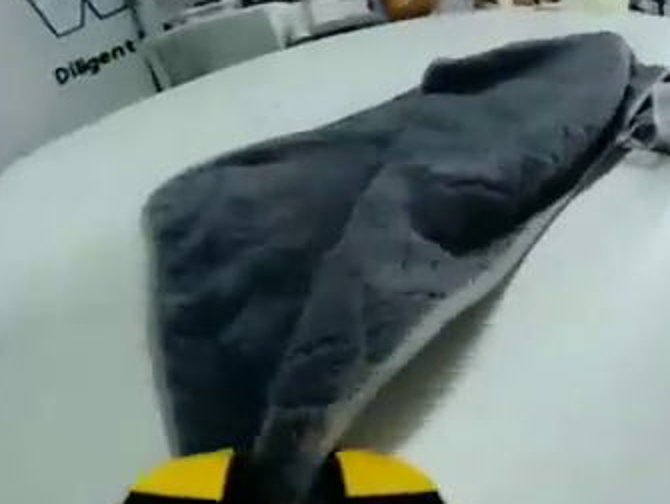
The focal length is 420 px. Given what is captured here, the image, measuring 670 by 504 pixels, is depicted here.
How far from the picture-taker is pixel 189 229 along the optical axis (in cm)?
24.4

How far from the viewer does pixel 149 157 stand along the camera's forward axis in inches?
17.71

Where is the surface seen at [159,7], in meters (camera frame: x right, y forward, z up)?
(-1.051, 2.113, 1.529)

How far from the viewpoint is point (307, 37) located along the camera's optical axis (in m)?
1.631

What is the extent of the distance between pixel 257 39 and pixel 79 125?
1630 mm

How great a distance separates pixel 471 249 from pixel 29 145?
2.650 meters

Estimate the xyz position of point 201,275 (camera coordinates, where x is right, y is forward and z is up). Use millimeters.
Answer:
(-67, 204, -12)

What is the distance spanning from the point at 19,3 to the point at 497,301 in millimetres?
2775

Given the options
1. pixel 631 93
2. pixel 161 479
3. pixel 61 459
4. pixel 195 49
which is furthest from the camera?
pixel 195 49

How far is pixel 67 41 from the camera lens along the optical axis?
188.9 centimetres

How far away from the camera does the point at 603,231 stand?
192mm

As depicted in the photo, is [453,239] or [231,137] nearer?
[453,239]

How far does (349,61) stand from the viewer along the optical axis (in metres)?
0.668

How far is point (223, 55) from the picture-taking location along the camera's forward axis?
1.209 metres

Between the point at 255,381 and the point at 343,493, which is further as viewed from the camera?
the point at 255,381

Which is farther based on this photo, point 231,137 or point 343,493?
point 231,137

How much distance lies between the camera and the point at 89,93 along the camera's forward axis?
210.4 centimetres

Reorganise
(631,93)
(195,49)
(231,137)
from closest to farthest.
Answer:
(631,93), (231,137), (195,49)

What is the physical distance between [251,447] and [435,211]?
0.431ft

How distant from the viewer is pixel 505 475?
11.0cm

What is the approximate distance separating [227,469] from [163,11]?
2.769 meters

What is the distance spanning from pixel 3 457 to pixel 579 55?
494 mm

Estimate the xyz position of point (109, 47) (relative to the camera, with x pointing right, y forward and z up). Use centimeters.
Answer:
(-134.0, 206.2, 126.1)
